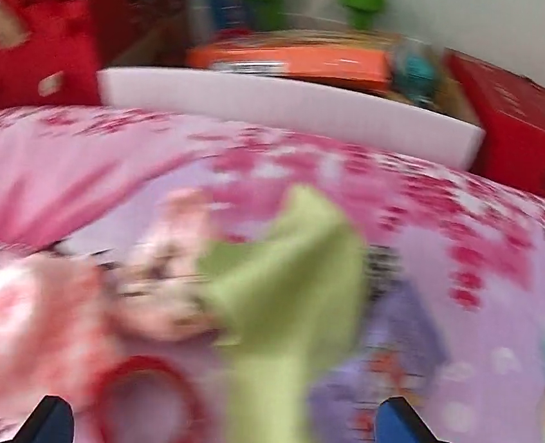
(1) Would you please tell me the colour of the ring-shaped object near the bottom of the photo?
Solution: The ring-shaped object is red.
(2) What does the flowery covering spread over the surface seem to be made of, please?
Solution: It seems to be made of fabric.
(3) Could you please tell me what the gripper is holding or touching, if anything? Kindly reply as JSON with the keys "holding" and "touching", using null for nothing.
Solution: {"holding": null, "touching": null}
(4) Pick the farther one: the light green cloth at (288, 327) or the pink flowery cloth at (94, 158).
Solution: pink flowery cloth
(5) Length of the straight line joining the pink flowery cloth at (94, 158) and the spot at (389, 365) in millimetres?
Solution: 286
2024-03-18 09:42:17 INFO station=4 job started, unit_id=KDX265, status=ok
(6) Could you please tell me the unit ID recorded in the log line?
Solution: The unit ID is KDX265.
